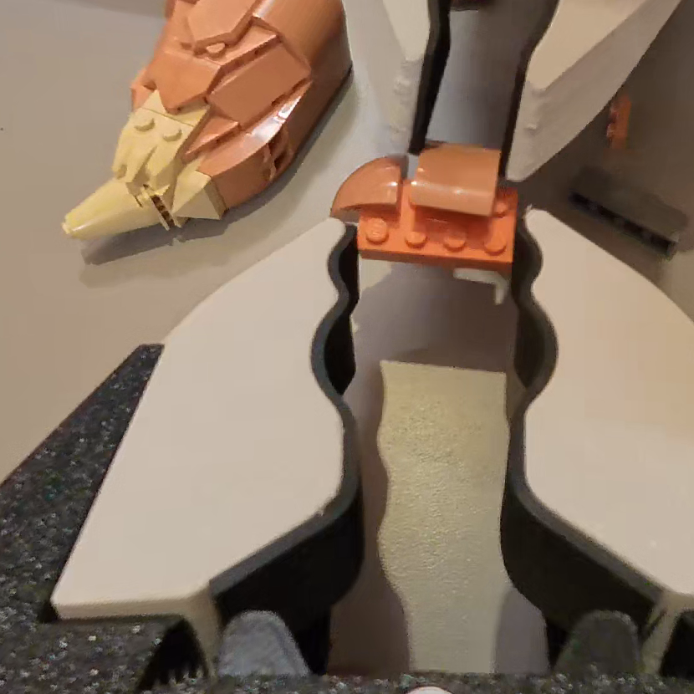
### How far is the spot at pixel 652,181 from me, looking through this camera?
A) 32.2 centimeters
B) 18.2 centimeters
B)

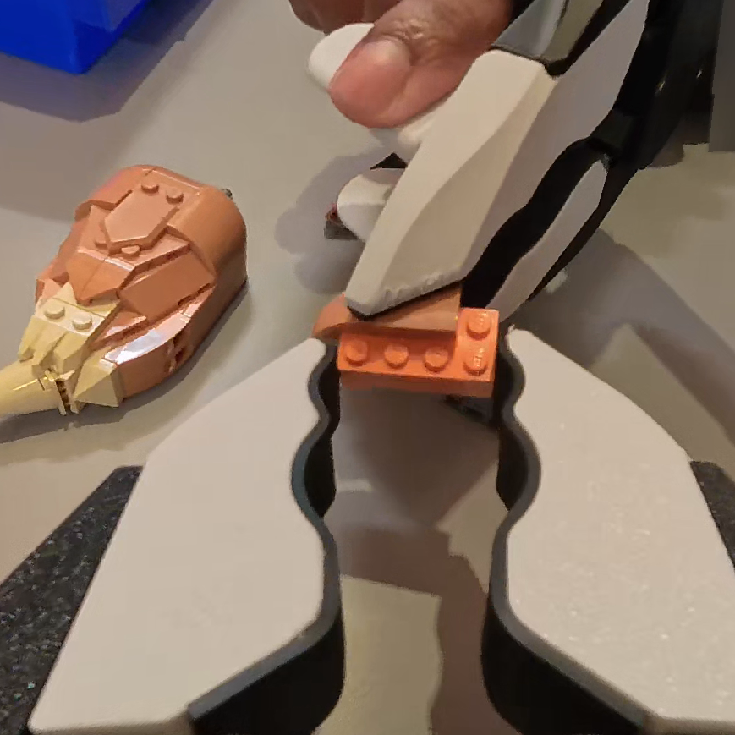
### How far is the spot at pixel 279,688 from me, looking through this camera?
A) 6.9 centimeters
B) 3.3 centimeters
A)

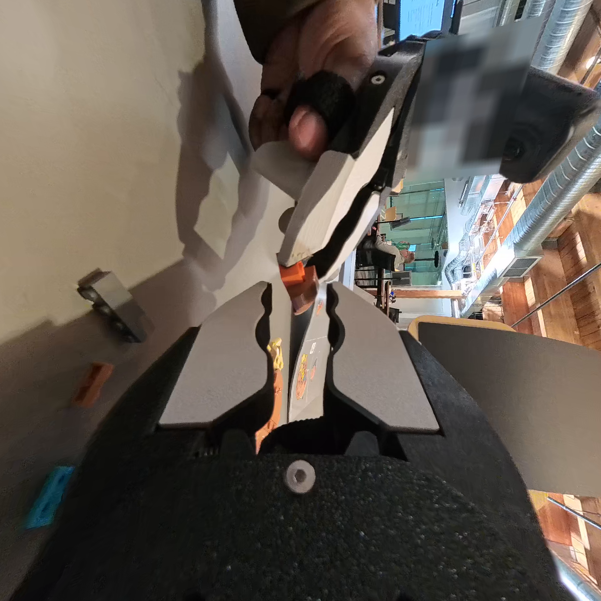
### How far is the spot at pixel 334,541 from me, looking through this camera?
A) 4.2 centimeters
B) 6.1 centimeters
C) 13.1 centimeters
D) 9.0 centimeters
A)

